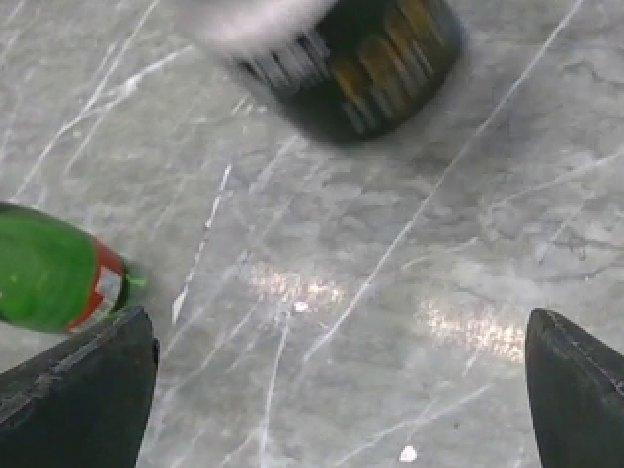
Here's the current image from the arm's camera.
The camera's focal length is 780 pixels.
Estimate how far from the lens pixel [332, 395] is. In millimeters, please. Just the number. 429
Measure pixel [155, 44] to pixel [2, 388], straight line. In millimeters, please. Just the number. 512
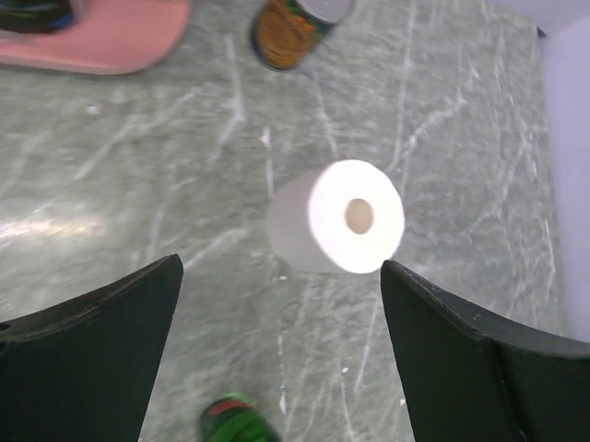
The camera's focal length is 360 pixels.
Estimate how far from the lens pixel [372, 202] is. In millimeters, please. Just the number. 352
Measure pixel [382, 112] to pixel [372, 202], straight line. In millimeters, please. Just the number. 207
